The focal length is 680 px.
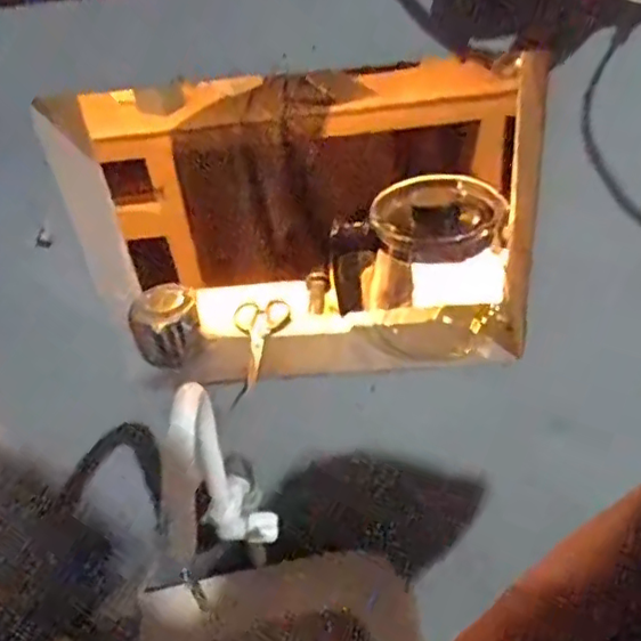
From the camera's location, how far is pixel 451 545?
0.85 m

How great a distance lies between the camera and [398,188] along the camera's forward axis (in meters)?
0.69

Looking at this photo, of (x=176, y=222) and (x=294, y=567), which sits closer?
(x=294, y=567)

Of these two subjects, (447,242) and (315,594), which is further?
(315,594)

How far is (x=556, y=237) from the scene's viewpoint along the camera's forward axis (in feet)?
2.12

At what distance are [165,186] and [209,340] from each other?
1.31 metres

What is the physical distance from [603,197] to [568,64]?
0.473ft

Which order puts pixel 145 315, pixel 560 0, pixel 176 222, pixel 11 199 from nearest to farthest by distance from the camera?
pixel 560 0, pixel 11 199, pixel 145 315, pixel 176 222

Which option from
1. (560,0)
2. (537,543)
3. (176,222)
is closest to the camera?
(560,0)

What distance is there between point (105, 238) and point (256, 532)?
0.33m

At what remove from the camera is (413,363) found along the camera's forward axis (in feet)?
2.31

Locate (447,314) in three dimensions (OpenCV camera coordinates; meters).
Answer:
(0.145, -0.007, 0.775)

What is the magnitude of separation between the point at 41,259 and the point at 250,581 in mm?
491

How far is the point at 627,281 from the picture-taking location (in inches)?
25.67

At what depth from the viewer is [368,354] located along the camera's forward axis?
0.71 m

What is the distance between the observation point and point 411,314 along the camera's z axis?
781mm

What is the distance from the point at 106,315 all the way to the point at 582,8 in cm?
48.7

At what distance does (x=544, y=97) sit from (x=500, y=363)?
0.883ft

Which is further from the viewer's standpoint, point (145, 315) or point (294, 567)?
point (294, 567)

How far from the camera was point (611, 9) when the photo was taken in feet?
1.43

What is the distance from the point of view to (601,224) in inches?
24.51

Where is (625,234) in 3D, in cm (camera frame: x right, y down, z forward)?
(27.5, -7.8, 61.3)

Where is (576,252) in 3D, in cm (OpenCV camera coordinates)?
(24.5, -6.5, 64.9)
